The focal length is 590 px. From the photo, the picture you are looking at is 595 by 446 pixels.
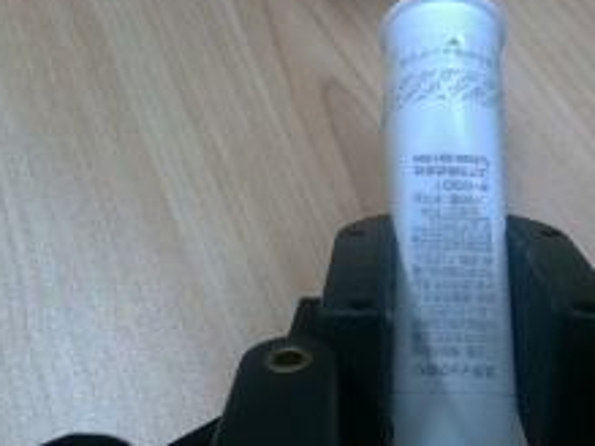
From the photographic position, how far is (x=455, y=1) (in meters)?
0.112

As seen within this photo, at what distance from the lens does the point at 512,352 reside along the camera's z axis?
8.6cm

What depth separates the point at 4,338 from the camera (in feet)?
0.404

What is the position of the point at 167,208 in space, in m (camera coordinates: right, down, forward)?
(-0.028, -0.003, 0.135)

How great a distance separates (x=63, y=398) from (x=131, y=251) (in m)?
0.031

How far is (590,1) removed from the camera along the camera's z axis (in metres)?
0.161

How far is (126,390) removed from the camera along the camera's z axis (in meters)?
0.117

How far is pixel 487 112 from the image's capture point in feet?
0.337

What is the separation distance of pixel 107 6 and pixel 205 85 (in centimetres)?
3.8

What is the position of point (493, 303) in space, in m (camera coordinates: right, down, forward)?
(0.030, 0.012, 0.088)

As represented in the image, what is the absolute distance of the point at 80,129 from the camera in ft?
0.481

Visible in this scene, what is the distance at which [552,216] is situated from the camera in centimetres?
12.9

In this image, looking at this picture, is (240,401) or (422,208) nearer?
(240,401)

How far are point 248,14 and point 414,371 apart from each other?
112 millimetres

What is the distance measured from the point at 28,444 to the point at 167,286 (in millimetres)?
37

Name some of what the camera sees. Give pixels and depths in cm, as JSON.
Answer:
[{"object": "white printed tube", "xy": [452, 227], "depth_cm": 9.2}]

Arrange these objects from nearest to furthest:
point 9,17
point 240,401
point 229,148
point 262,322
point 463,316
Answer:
1. point 240,401
2. point 463,316
3. point 262,322
4. point 229,148
5. point 9,17

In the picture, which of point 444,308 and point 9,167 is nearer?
point 444,308
